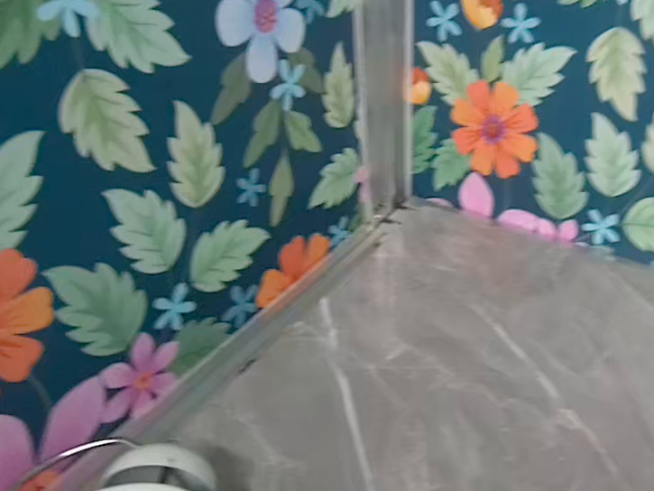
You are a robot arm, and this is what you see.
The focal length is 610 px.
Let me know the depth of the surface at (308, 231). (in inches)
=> Estimated at 23.0 inches.
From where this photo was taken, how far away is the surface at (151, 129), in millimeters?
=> Around 427 millimeters.
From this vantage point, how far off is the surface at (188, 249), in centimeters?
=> Depth: 47.7 centimeters.
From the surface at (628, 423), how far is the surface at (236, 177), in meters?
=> I'd say 0.329 meters.
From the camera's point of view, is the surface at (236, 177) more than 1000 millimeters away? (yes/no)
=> no
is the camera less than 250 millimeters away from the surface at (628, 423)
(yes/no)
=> no
